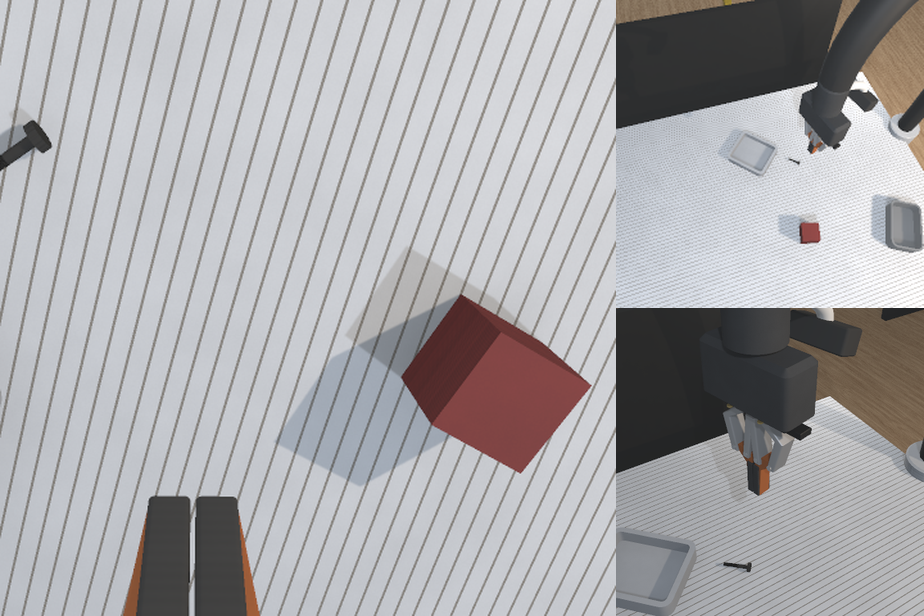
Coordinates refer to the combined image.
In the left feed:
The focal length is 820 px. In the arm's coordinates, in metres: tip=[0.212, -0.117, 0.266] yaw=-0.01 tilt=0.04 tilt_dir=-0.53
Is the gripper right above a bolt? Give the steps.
Bolt: at (10, 155)
Going straight down, the gripper lands at: (176, 223)
Error right in the image ≈ -0.060 m
Error up in the image ≈ 0.027 m
Image right, in the arm's axes = (cos(yaw), sin(yaw)) = (cos(-0.01), sin(-0.01)) = (1.000, -0.010)
Image up, in the arm's axes = (-sin(yaw), cos(yaw)) = (0.010, 1.000)
Move = error right × image right + error up × image up = -0.060 × (1.000, -0.010) + 0.027 × (0.010, 1.000) = (-0.060, 0.028) m
New position = tip + move = (0.212, -0.117) + (-0.060, 0.028) = (0.152, -0.089) m
Length of the move = √((-0.060)² + 0.028²) = 0.066 m
Lined up (within 0.02 m)? 0.066 ≥ 0.02, so no
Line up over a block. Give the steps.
Block: at (492, 384)
Going straight down, the gripper lands at: (176, 223)
Error right in the image ≈ 0.115 m
Error up in the image ≈ -0.049 m
Image right, in the arm's axes = (cos(yaw), sin(yaw)) = (cos(-0.01), sin(-0.01)) = (1.000, -0.010)
Image up, in the arm's axes = (-sin(yaw), cos(yaw)) = (0.010, 1.000)
Move = error right × image right + error up × image up = 0.115 × (1.000, -0.010) + (-0.049) × (0.010, 1.000) = (0.115, -0.050) m
New position = tip + move = (0.212, -0.117) + (0.115, -0.050) = (0.327, -0.167) m
Length of the move = √(0.115² + (-0.050)²) = 0.125 m
Lined up before the move (within 0.02 m)? 0.125 ≥ 0.02, so no
